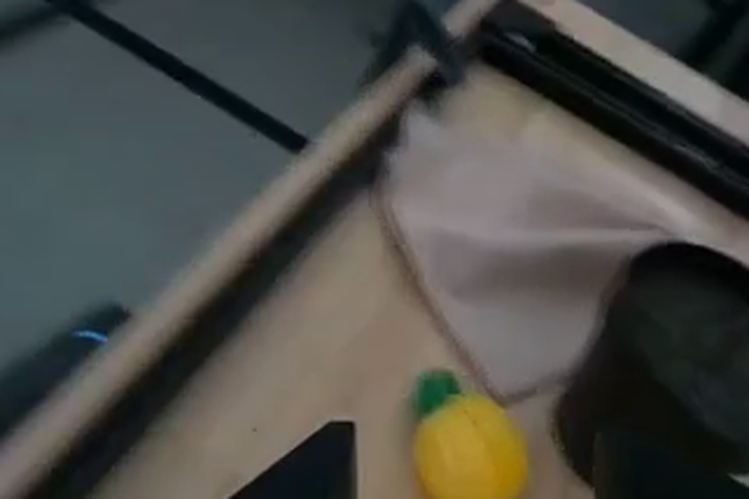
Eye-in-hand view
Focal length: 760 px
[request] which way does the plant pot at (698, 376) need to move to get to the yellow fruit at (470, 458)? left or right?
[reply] left
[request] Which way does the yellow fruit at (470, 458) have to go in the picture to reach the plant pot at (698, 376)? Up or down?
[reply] up
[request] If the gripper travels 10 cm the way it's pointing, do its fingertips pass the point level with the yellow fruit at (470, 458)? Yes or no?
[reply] no
